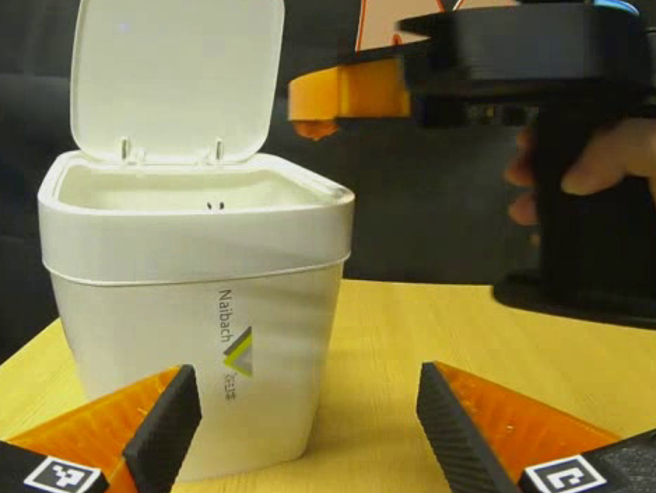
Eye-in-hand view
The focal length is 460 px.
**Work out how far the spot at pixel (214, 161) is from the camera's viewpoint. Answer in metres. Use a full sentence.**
In this image, the depth of the spot at pixel (214, 161) is roughly 0.385 metres.

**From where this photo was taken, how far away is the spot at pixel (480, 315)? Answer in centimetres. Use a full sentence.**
Relative to the camera, the spot at pixel (480, 315) sits at a depth of 65.5 centimetres.

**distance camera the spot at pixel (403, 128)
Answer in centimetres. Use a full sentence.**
Along the camera's viewing axis, the spot at pixel (403, 128) is 65.9 centimetres out.

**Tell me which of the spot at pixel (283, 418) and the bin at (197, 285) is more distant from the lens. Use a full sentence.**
From the camera's viewpoint, the farther of the spot at pixel (283, 418) and the bin at (197, 285) is the spot at pixel (283, 418).

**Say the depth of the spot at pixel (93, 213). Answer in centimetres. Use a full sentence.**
The distance between the lens and the spot at pixel (93, 213) is 20.6 centimetres.

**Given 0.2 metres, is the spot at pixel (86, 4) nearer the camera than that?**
No

